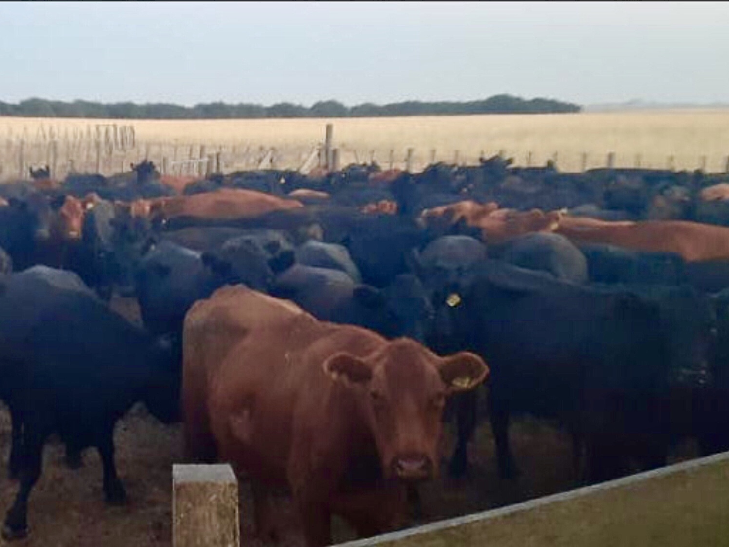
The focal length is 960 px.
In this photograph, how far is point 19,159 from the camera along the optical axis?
33573mm

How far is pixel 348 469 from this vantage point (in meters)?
4.49

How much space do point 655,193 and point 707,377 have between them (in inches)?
440

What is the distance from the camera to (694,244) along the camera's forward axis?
10.7 meters

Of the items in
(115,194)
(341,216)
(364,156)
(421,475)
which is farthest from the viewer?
(364,156)

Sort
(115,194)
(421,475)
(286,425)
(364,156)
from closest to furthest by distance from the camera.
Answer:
(421,475), (286,425), (115,194), (364,156)

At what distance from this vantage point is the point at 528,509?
1.94m

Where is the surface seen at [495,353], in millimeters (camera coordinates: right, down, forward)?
(977, 592, 7197)

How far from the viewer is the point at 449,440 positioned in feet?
25.8

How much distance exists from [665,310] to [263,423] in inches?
114

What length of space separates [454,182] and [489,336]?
13427mm

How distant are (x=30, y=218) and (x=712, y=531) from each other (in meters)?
12.7

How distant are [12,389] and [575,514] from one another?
17.0 feet

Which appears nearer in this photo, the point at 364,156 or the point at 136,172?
the point at 136,172

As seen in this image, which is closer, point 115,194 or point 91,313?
point 91,313

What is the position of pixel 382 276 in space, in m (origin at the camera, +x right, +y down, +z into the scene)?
(0.20, 0.03, 10.33)

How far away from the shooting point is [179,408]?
6.78 metres

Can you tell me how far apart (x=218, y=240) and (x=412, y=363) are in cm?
777

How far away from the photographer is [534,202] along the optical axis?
55.0 feet

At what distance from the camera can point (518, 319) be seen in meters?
7.17

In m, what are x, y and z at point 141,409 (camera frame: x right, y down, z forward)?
(-1.98, 1.21, 8.50)

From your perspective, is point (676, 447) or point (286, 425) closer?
point (286, 425)

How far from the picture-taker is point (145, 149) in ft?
131
